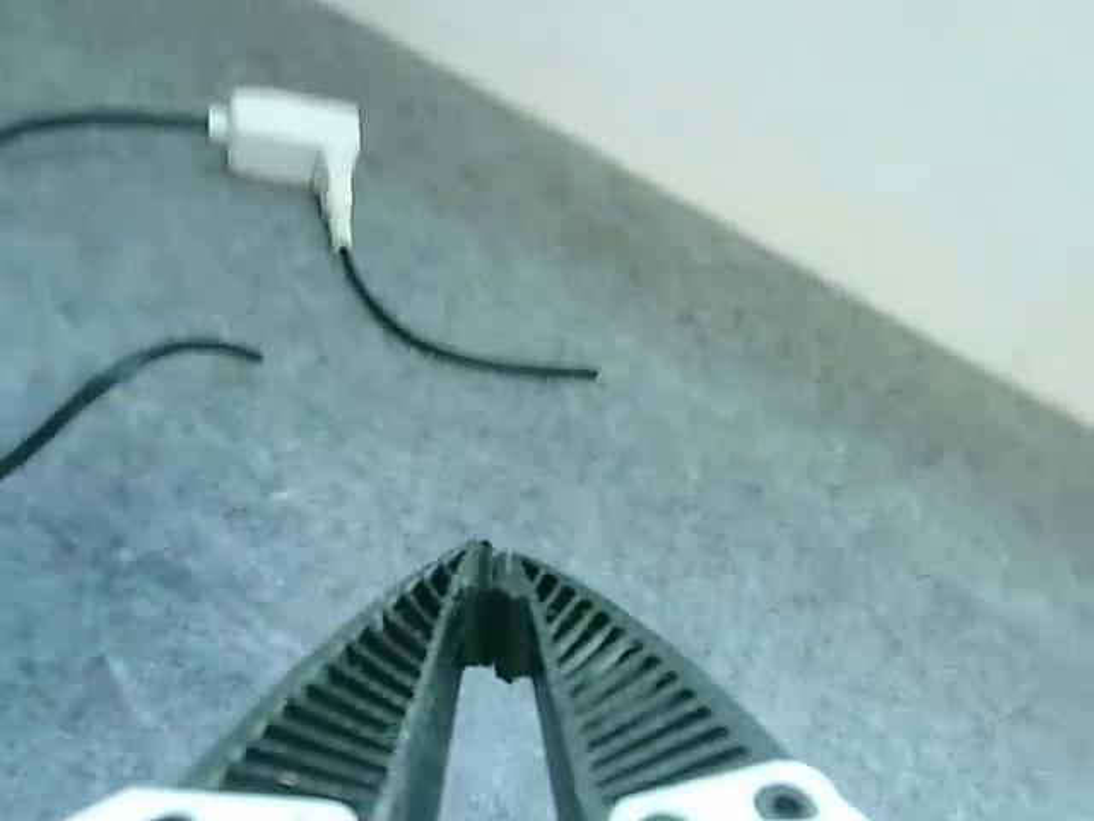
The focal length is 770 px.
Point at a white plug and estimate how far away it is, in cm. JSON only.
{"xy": [286, 137], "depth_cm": 31.2}
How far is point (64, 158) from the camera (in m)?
0.287
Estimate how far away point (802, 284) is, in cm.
43.2
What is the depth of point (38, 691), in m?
0.200
